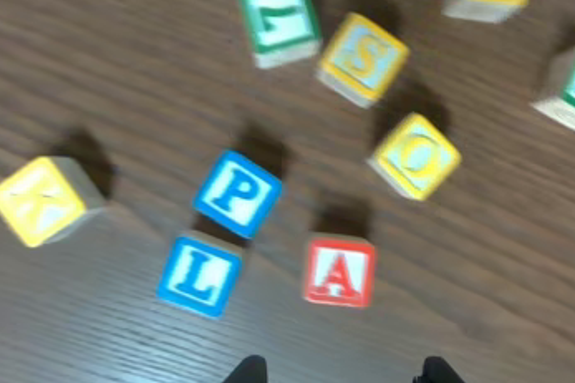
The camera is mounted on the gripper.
If the image were spun a whole turn in its own plane, would the block near (45, 198) lie to the right or left of the yellow-faced cube near (413, 161)? Answer: left
If I pad the canvas so the yellow-faced cube near (413, 161) ends up centred, which side needs no padding, right or left? Answer: left
